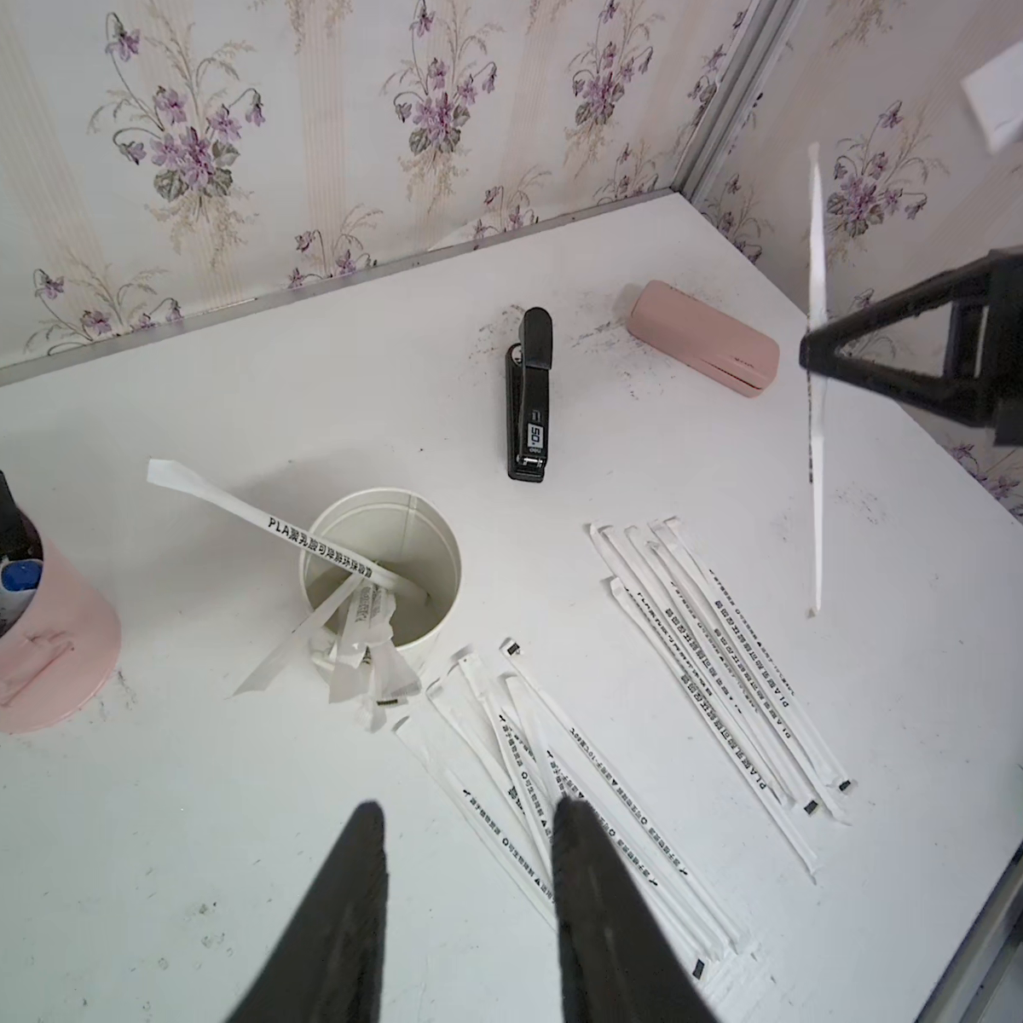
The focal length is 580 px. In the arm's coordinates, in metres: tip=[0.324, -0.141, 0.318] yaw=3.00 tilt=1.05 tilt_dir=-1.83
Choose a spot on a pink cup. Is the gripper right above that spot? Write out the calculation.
Pink cup: pixel (36, 676)
Where the gripper would land: (381, 877)
Gap right in the image ~ -0.190 m
Gap up in the image ~ 0.083 m
Image right, in the arm's axes = (cos(yaw), sin(yaw)) = (cos(3.00), sin(3.00)) = (-0.990, 0.141)
Image up, in the arm's axes = (-sin(yaw), cos(yaw)) = (-0.141, -0.990)
Move = gap right * image right + gap up * image up = -0.190 * (-0.990, 0.141) + 0.083 * (-0.141, -0.990) = (0.176, -0.109) m
Target = tip + move = (0.324, -0.141) + (0.176, -0.109) = (0.500, -0.250) m
Length of the move = sqrt(0.176**2 + (-0.109)**2) = 0.207 m
Lined up (within 0.02 m)? 0.207 >= 0.02, so no
